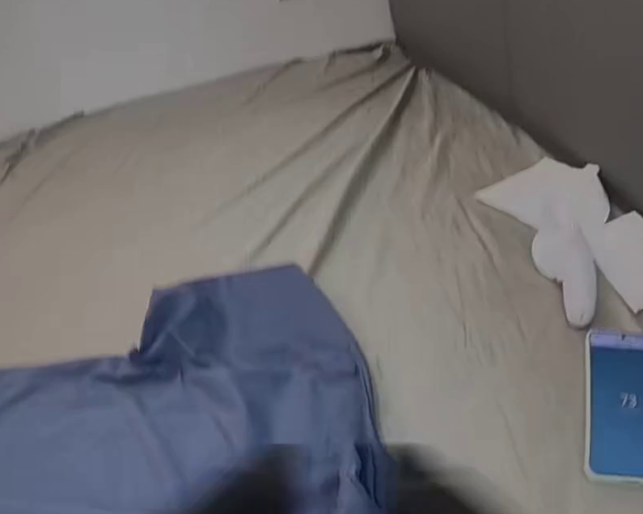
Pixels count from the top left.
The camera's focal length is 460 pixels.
Find the depth of the spot at x=44, y=263.
(A) 126.7 cm (B) 64.1 cm
Answer: B
Find the depth of the spot at x=24, y=158.
(A) 109.7 cm (B) 173.8 cm (C) 275.5 cm (D) 69.2 cm
Answer: A
Find the depth of the spot at x=488, y=52.
(A) 49.5 cm (B) 73.7 cm
Answer: B
Find the depth of the spot at x=596, y=336.
(A) 20.3 cm (B) 37.2 cm (C) 124.7 cm (D) 68.1 cm
Answer: B
Find the depth of the spot at x=143, y=259.
(A) 60.2 cm (B) 225.4 cm (C) 116.5 cm (D) 31.1 cm
Answer: A
